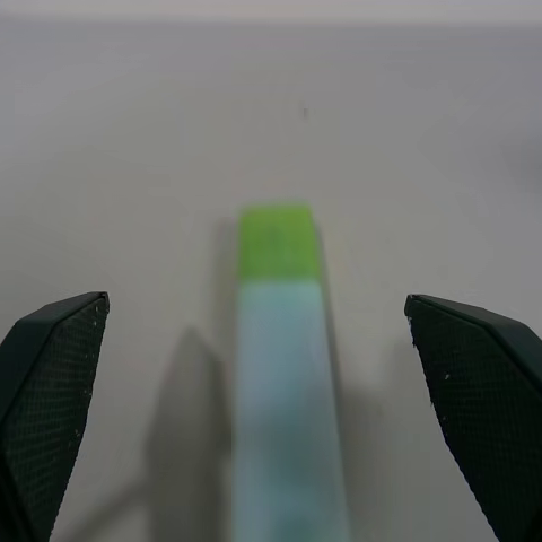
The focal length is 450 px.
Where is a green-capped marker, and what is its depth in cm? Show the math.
Pixel: (281, 384)
Edges: (235, 373), (334, 373)
Size in the image = 334 − 235 = 99 px
Real size ≈ 2.8 cm
Depth = focal length × real size / size in the image = 450 × 2.8 / 99 = 12.7 cm
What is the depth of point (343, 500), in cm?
9.9
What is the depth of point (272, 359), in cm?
12.8
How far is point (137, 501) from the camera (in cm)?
10.9
